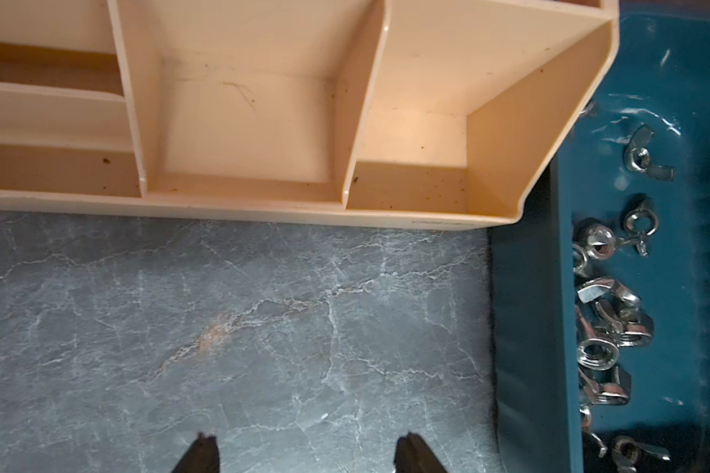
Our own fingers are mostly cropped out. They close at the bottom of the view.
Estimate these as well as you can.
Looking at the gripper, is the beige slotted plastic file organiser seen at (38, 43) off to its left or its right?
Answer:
Confirmed: left.
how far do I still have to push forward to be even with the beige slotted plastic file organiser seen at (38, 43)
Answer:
11.1 centimetres more.
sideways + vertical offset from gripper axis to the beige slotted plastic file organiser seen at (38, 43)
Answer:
Move the gripper 11.0 centimetres to the left and 8.5 centimetres up.
